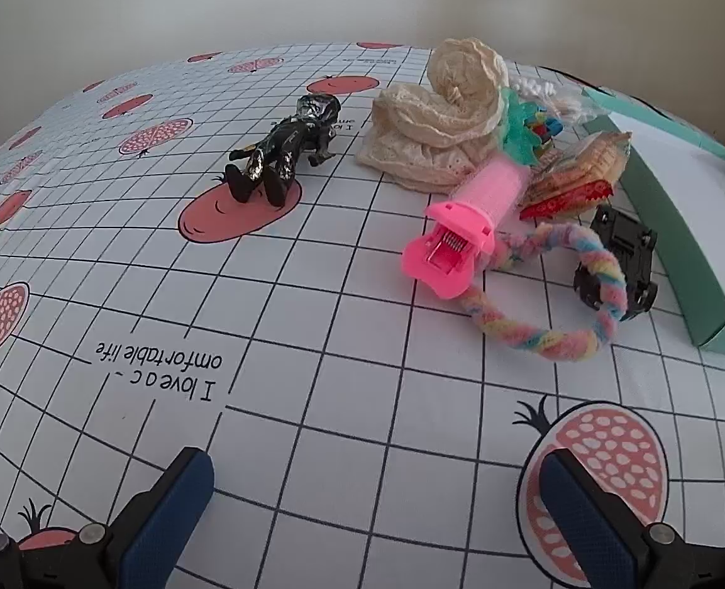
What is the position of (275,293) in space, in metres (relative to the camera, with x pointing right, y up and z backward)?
(-0.036, 0.001, -0.158)

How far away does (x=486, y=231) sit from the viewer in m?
0.14

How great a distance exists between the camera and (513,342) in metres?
0.13

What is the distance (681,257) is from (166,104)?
48.0 cm

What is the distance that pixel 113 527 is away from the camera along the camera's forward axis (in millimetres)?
61

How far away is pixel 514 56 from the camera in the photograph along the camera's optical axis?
49.4 cm

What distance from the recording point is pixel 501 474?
10.5 cm

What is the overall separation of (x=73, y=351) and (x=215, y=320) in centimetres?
7.6

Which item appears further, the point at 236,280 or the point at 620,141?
the point at 620,141

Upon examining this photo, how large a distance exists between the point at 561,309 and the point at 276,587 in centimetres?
14.9

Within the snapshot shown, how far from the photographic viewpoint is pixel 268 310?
152 millimetres

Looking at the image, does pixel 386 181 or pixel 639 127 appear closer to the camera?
pixel 386 181

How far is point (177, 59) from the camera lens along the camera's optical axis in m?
0.60

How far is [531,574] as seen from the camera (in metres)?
0.08

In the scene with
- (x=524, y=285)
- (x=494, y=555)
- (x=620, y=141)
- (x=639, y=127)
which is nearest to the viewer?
(x=494, y=555)

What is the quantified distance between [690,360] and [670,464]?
0.06 metres

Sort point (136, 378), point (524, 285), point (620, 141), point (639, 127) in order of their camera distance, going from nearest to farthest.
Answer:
point (136, 378) → point (524, 285) → point (620, 141) → point (639, 127)

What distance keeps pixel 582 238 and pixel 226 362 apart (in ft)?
0.47

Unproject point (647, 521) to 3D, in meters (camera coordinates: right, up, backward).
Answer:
(0.098, -0.074, -0.087)

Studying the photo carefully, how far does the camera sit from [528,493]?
0.10m

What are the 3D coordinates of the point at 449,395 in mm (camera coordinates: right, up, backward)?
(30, -34, -125)

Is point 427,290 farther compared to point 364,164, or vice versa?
point 364,164
